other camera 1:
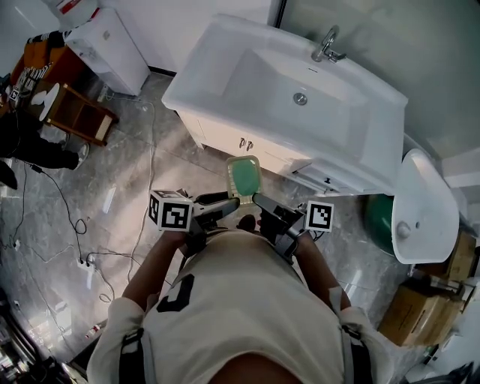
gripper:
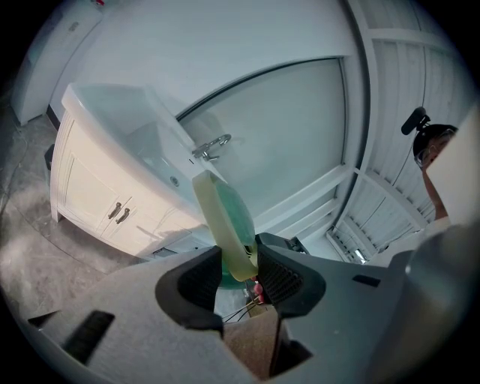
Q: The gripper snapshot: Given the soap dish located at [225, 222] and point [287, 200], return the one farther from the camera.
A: point [287, 200]
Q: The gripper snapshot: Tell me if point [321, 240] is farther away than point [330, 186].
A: yep
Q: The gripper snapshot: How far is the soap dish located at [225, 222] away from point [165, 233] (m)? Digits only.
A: 0.51
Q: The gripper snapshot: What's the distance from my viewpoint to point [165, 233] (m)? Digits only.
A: 0.45
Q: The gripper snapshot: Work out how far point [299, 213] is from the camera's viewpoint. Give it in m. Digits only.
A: 2.25
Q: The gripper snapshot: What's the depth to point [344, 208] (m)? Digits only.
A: 2.42
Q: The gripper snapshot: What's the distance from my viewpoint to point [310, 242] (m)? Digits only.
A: 3.76
